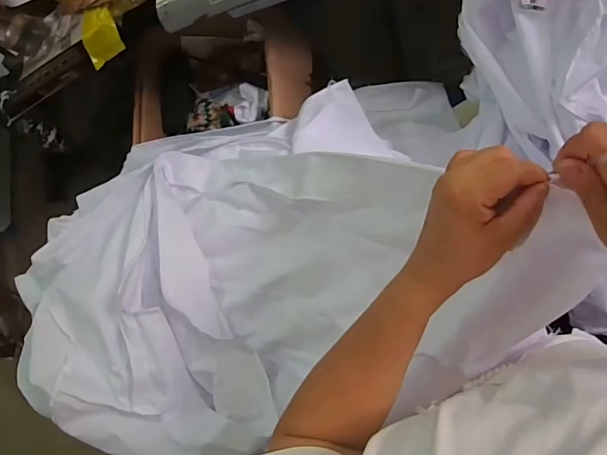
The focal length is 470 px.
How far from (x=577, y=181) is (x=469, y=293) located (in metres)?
0.209

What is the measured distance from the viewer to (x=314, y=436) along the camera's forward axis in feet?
1.201

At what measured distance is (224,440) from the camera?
544mm

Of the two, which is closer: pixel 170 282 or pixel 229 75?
pixel 170 282

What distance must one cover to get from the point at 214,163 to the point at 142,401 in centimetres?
36.6

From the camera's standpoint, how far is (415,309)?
0.328m

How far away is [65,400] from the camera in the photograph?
556 mm

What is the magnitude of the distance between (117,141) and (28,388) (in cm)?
111.0

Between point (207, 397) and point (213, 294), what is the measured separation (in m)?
0.140

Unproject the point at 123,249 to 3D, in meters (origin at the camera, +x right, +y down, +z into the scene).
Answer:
(-0.258, 0.032, 0.642)

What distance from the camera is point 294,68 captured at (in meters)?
0.831

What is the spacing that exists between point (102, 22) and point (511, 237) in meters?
0.731

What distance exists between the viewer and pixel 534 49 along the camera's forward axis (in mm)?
499

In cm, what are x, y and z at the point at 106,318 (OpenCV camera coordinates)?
(-27.4, 12.4, 60.6)

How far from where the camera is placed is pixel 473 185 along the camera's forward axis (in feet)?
0.931

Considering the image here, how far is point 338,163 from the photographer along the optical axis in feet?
1.696

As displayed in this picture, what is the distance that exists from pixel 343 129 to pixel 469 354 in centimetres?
40.3

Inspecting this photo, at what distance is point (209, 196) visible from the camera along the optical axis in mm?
669

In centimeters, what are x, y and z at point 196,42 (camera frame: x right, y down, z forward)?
(-23.7, -39.2, 94.6)
